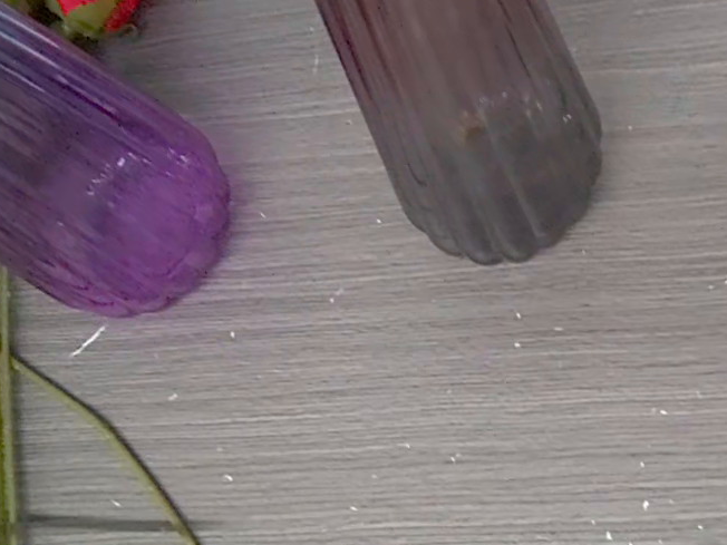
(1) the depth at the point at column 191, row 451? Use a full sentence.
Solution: The depth of the point at column 191, row 451 is 42 cm.
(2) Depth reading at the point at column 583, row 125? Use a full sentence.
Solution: The distance between the camera and the point at column 583, row 125 comes out to 33 cm.
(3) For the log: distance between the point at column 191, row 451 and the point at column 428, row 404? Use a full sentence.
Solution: Measured in 3D, the distance from the point at column 191, row 451 to the point at column 428, row 404 is 13 cm.
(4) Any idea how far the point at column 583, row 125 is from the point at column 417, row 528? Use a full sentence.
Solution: From the point at column 583, row 125 to the point at column 417, row 528 it is 19 cm.
